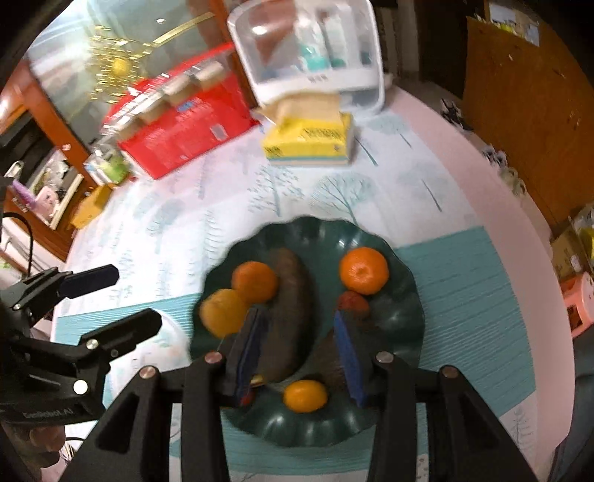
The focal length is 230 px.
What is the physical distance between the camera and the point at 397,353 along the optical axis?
0.170 meters

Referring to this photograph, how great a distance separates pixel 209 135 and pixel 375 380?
0.504 meters

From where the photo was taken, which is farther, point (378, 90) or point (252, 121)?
point (252, 121)

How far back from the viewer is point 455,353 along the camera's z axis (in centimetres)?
16.9

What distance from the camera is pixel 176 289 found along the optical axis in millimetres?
285

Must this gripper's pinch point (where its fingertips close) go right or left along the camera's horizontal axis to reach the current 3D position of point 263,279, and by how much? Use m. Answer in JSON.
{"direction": "left", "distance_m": 0.032}

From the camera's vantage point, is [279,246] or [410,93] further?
[410,93]

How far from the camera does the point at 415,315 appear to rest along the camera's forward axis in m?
0.175

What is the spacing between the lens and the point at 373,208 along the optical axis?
272mm

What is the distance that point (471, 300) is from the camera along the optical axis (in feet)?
0.618

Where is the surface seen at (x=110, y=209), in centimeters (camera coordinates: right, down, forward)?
(-54.7, -13.3, 48.5)

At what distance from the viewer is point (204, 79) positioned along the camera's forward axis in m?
0.304

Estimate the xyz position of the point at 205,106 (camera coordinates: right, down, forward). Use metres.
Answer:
(-0.180, -0.291, 0.347)

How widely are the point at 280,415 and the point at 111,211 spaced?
2.139 ft

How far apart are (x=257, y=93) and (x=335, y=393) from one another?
0.475m

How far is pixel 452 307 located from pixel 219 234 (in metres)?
0.309

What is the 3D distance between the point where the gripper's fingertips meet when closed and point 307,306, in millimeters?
77

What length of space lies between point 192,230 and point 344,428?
0.333 meters

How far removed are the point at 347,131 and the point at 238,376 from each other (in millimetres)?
334

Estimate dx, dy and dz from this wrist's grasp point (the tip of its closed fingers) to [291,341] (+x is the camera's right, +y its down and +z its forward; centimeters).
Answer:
(-0.7, 3.7, 5.5)

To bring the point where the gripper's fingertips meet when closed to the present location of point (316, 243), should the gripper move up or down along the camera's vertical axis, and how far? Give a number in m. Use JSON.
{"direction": "up", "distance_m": 0.049}

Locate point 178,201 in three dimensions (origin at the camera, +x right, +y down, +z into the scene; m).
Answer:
(-0.229, -0.104, 0.385)

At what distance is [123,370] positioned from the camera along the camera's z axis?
239mm

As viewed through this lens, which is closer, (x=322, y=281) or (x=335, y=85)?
(x=322, y=281)

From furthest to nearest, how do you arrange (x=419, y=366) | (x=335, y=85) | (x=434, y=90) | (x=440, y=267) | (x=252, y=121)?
(x=434, y=90) → (x=252, y=121) → (x=335, y=85) → (x=440, y=267) → (x=419, y=366)

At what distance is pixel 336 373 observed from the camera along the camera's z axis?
0.506 ft

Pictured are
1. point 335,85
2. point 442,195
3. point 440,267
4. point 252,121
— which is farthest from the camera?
point 252,121
